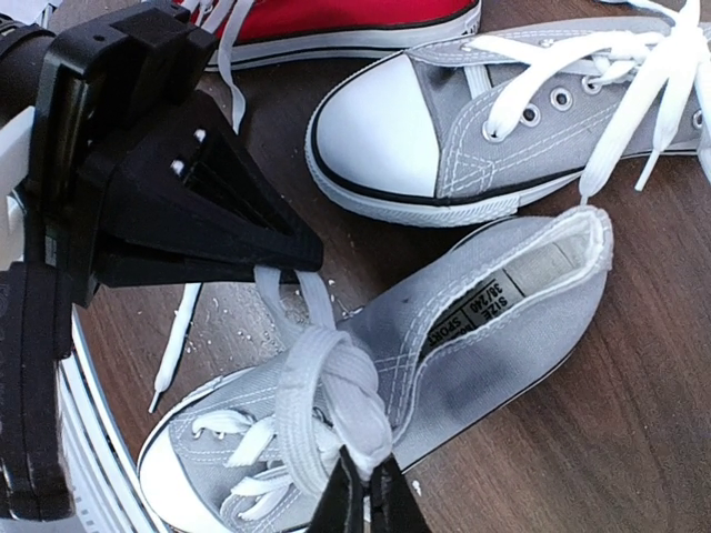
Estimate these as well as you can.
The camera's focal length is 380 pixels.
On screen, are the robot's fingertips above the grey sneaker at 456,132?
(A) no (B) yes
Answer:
A
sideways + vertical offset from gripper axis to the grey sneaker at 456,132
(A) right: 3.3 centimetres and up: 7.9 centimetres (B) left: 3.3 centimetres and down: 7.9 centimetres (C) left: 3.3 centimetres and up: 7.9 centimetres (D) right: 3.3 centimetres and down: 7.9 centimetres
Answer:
A
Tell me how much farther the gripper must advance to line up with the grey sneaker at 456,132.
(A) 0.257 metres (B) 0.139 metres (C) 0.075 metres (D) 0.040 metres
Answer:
C
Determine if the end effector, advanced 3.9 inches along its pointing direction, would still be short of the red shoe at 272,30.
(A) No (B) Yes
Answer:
B
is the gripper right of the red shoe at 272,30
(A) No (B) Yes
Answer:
B
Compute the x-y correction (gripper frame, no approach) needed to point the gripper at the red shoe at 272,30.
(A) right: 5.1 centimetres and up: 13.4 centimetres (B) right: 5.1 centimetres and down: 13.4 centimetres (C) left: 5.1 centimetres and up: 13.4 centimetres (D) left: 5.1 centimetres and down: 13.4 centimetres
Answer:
C
